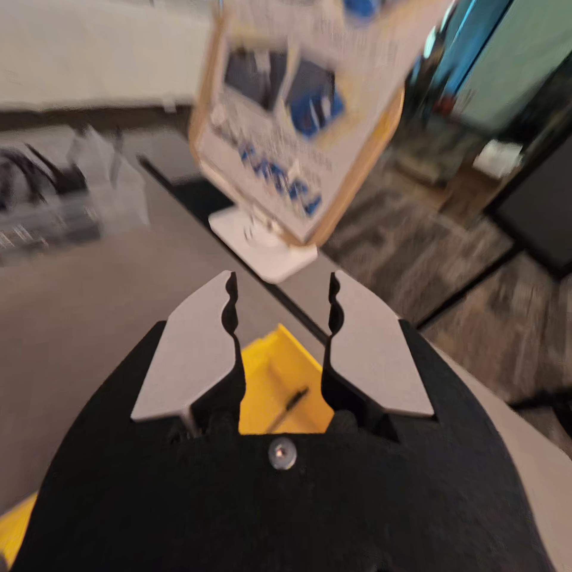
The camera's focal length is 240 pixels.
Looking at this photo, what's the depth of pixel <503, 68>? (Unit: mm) about 4499 mm
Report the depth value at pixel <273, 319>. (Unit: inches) about 17.1 in
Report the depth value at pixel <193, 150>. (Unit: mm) about 457 mm
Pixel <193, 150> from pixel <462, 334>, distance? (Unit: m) about 1.708 m
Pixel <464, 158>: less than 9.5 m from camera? yes
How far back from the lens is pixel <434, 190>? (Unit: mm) about 2759 mm
